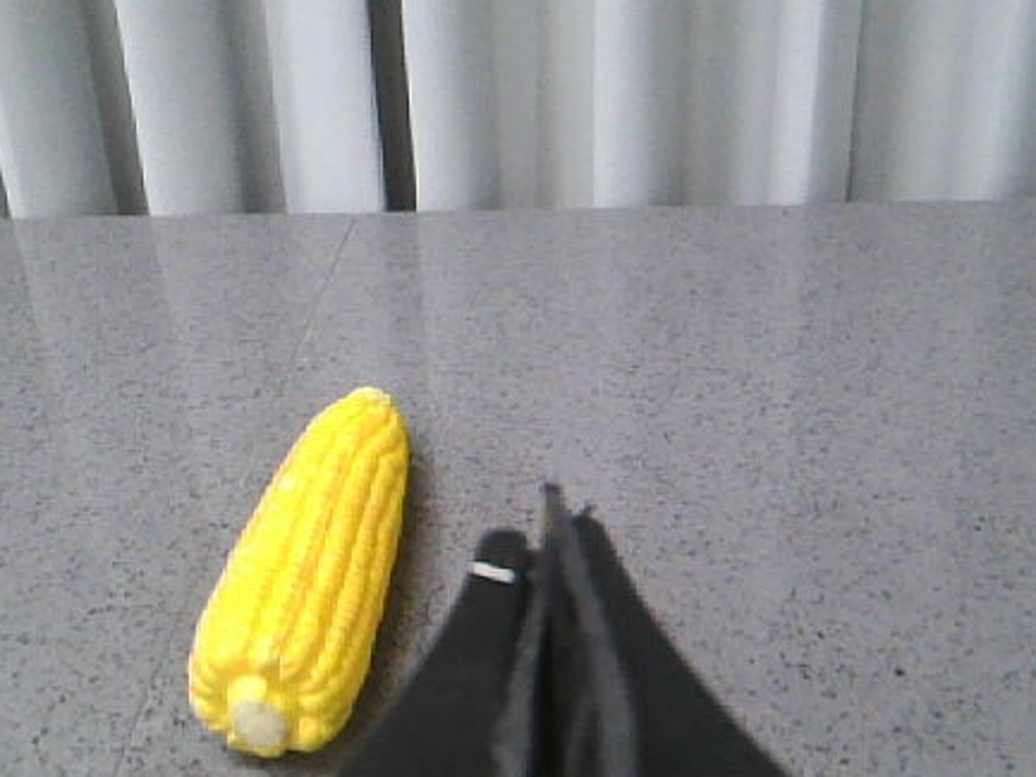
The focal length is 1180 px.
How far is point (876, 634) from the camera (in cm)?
38.9
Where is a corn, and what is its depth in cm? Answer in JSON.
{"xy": [281, 653], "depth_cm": 32.6}
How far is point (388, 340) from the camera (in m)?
0.595
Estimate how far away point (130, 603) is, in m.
0.413
